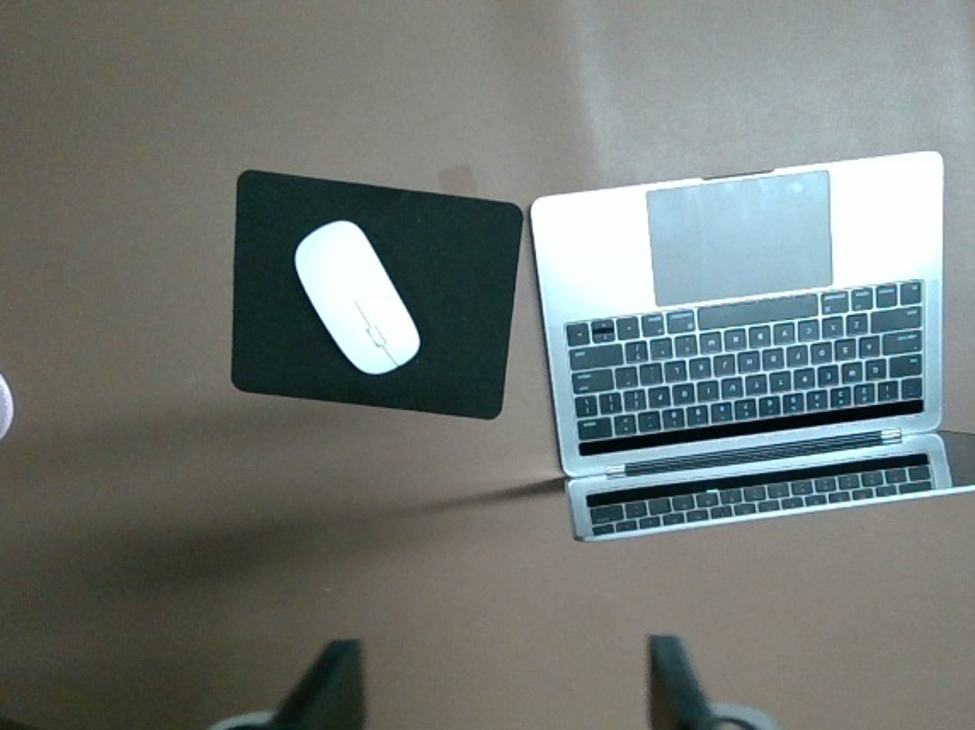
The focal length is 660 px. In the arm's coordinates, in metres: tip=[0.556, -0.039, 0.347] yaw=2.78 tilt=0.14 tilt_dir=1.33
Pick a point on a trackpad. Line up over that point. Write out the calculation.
Trackpad: at (749, 237)
Going straight down, the gripper lands at: (526, 395)
Error right in the image ≈ 0.168 m
Error up in the image ≈ 0.114 m
Image right, in the arm's axes = (cos(yaw), sin(yaw)) = (cos(2.78), sin(2.78)) = (-0.935, 0.354)
Image up, in the arm's axes = (-sin(yaw), cos(yaw)) = (-0.354, -0.935)
Move = error right × image right + error up × image up = 0.168 × (-0.935, 0.354) + 0.114 × (-0.354, -0.935) = (-0.197, -0.047) m
New position = tip + move = (0.556, -0.039) + (-0.197, -0.047) = (0.359, -0.086) m
Length of the move = √((-0.197)² + (-0.047)²) = 0.203 m
Lined up before moving (within 0.02 m)? 0.203 ≥ 0.02, so no
